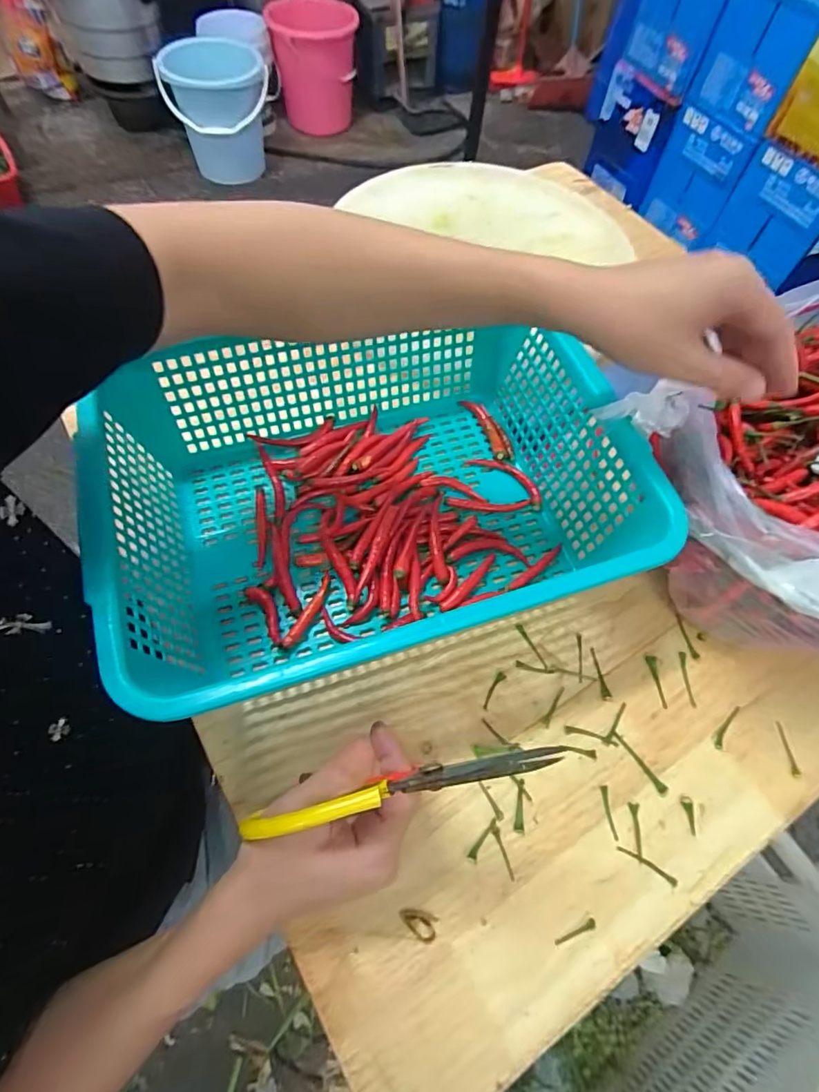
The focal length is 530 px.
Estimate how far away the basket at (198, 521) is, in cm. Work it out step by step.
Opposite edges: (86, 600), (637, 430)
True size ≈ 46.7 cm
Apparent size = √((637 - 86)² + (600 - 430)²) = 577 px
Distance from the camera = focal length · true size / apparent size = 530 · 46.7 / 577 = 42.9 cm
